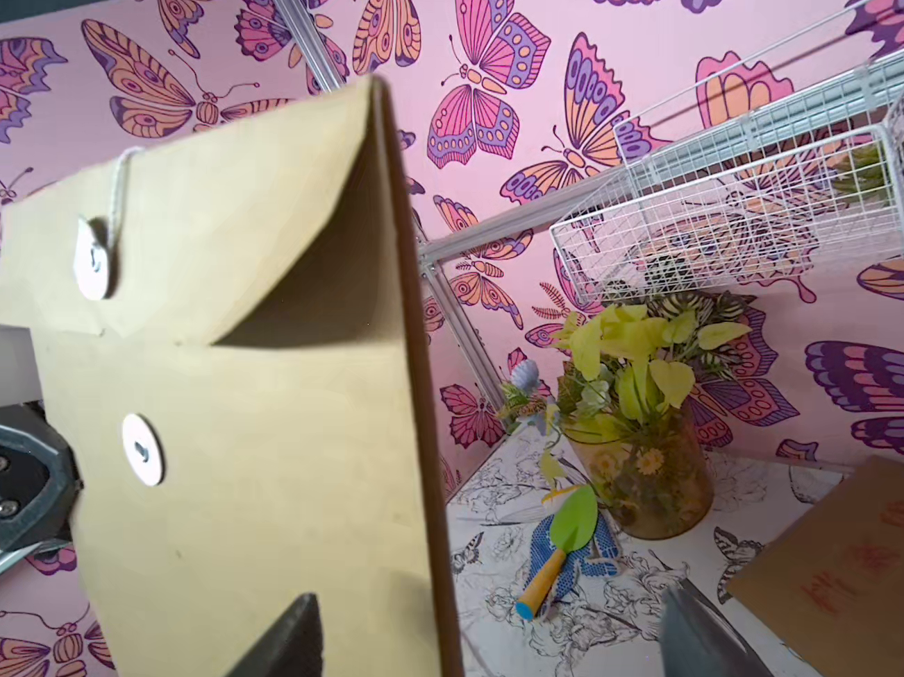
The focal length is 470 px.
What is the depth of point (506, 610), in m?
0.637
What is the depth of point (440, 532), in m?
0.091
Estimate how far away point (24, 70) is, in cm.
63.4
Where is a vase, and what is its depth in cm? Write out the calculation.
Location: (646, 469)
Edges: (598, 495), (705, 462)
Size in pixels = sqrt((705 - 598)**2 + (495 - 462)**2) = 112 px
Physical size ~ 13.9 cm
Distance = focal length * physical size / size in pixels = 470 * 13.9 / 112 = 58.3 cm
